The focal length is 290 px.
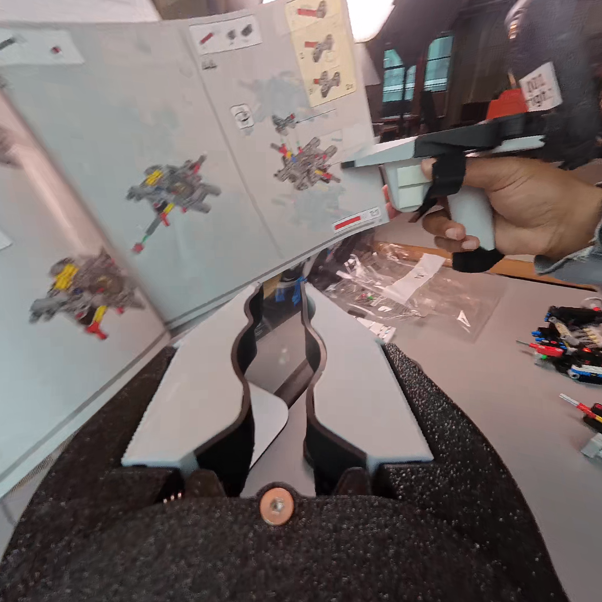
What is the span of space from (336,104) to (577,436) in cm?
39.6

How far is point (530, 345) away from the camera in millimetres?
392

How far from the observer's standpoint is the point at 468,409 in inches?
12.96

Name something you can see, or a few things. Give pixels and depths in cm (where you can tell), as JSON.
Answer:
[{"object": "table", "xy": [573, 519], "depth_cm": 23.6}, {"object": "clear plastic bag", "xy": [413, 290]}]

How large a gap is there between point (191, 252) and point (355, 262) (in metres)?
0.364

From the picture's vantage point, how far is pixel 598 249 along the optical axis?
0.237m

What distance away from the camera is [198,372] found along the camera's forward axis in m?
0.083

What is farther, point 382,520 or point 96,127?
point 96,127

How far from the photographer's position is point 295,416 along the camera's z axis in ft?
1.095

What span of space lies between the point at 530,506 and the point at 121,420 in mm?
329

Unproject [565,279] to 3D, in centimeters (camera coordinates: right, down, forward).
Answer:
(23.5, -1.7, 27.4)

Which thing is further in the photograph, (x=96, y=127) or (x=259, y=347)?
(x=259, y=347)

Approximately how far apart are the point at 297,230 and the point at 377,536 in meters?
0.262

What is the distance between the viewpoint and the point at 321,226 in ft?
0.961

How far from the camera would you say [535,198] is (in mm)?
237

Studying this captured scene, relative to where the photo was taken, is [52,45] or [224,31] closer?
[52,45]

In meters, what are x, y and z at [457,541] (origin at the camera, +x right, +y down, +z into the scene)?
(0.025, 0.039, 0.046)

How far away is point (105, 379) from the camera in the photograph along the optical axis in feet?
0.533
